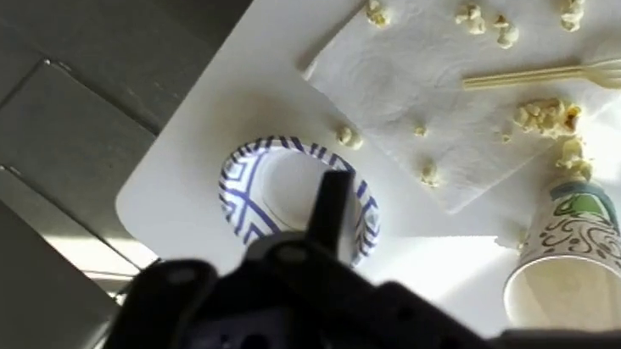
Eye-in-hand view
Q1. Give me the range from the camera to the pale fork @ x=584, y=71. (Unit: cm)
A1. 41.6

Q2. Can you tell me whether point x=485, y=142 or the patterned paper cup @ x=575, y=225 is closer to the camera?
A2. patterned paper cup @ x=575, y=225

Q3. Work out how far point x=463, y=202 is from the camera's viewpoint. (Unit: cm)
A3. 52.3

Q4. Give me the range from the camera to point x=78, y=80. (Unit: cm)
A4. 168.8

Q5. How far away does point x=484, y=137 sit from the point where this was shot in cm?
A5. 48.2

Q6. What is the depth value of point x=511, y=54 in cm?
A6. 43.5

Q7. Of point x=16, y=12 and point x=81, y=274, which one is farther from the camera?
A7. point x=16, y=12

